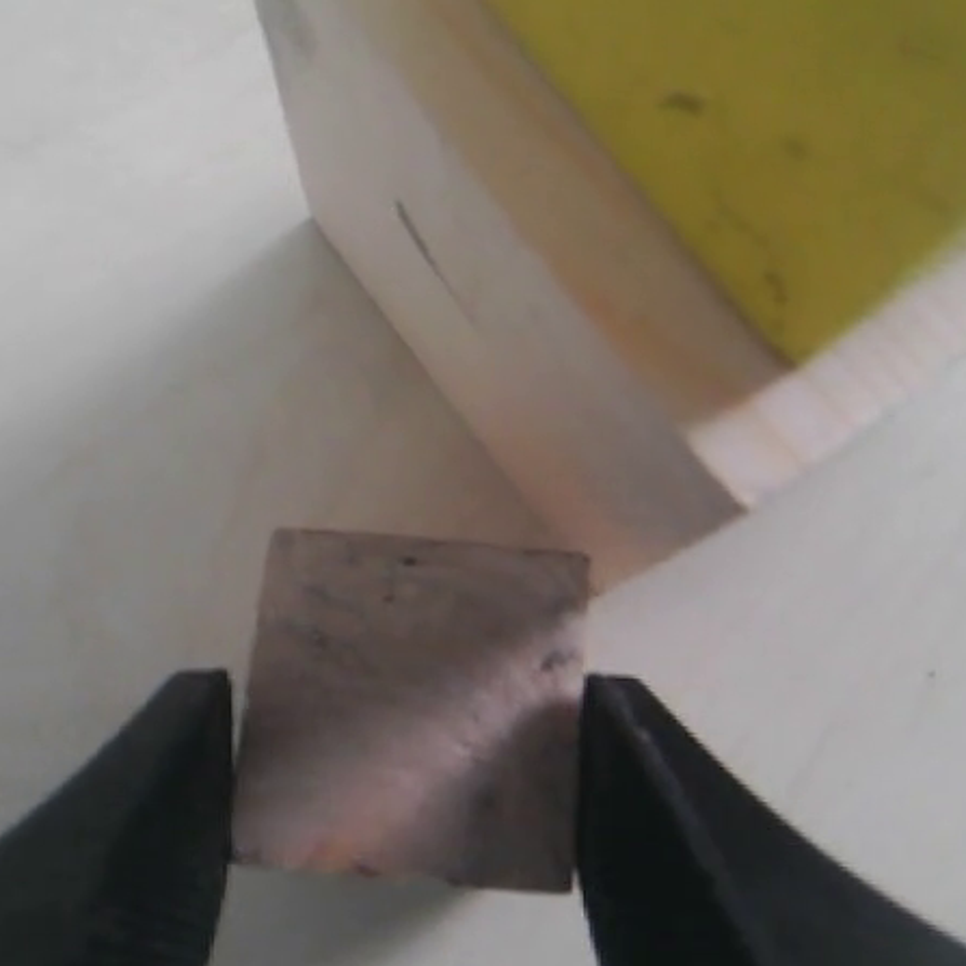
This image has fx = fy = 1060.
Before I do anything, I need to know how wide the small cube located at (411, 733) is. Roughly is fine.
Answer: Somewhere near 33 mm.
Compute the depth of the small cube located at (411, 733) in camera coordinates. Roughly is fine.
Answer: Its depth is about 122 mm.
